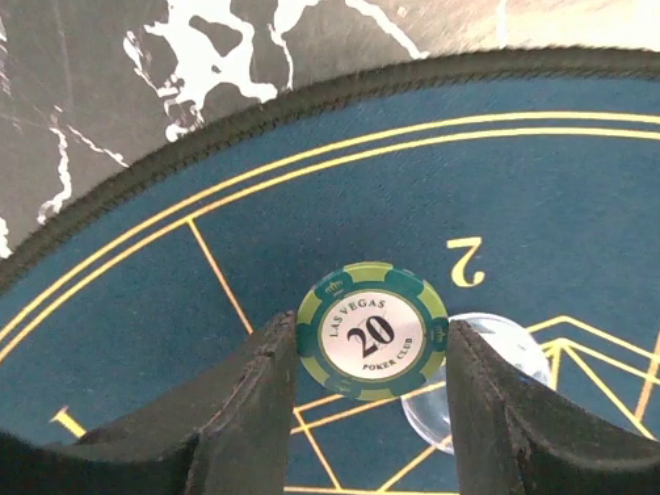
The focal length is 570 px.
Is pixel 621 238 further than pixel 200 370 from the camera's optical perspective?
No

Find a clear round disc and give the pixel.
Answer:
(505, 334)

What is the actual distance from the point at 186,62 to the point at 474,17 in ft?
0.292

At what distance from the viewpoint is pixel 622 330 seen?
0.178 metres

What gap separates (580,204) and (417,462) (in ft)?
0.343

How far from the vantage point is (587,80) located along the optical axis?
0.539 ft

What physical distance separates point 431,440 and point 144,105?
0.473ft

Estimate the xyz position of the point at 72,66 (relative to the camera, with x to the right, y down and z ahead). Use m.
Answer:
(-0.080, -0.057, 0.186)

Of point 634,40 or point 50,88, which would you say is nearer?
point 634,40

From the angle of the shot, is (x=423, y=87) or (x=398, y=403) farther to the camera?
(x=398, y=403)

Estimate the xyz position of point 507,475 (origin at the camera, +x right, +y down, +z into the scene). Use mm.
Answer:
(25, 32, 77)

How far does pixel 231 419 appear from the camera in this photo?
0.276 feet

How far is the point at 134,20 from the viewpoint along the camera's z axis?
0.593 feet

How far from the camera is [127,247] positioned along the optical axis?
192mm

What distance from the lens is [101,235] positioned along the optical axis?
0.192 meters

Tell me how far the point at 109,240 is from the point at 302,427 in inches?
3.56

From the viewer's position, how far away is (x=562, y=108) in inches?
6.56

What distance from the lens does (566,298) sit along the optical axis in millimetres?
178
